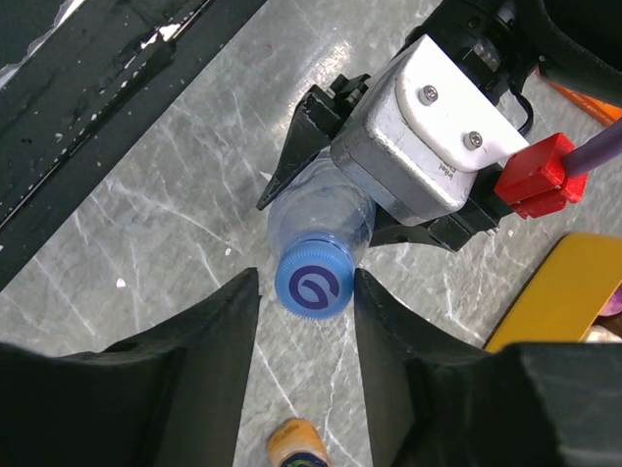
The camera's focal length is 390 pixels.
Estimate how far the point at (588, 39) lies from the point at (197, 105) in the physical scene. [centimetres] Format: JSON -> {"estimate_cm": 31.0}
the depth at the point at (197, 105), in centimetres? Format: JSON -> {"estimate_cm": 36.2}
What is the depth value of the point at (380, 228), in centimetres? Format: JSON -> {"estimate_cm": 22.3}
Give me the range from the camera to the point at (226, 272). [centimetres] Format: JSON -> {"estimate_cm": 41.3}
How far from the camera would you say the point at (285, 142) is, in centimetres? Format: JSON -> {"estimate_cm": 20.9}
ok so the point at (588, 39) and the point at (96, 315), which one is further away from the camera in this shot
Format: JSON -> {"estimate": "point at (96, 315)"}
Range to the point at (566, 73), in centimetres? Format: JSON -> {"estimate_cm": 15.1}
